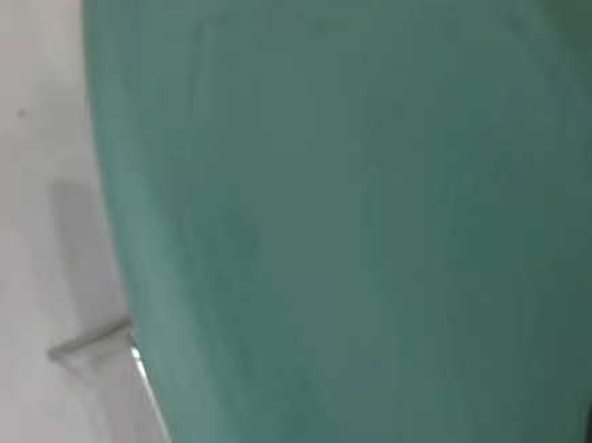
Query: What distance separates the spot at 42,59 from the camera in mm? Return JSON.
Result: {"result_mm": 375}
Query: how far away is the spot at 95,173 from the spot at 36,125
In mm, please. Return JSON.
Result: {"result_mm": 31}
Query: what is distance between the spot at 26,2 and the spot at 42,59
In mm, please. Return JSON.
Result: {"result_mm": 28}
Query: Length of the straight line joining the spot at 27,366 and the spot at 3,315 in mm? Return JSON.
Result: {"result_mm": 22}
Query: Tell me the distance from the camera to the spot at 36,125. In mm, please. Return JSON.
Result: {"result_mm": 365}
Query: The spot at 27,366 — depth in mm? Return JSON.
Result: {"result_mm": 333}
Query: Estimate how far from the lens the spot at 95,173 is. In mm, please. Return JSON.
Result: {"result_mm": 368}
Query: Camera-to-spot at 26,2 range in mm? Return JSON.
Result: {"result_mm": 380}
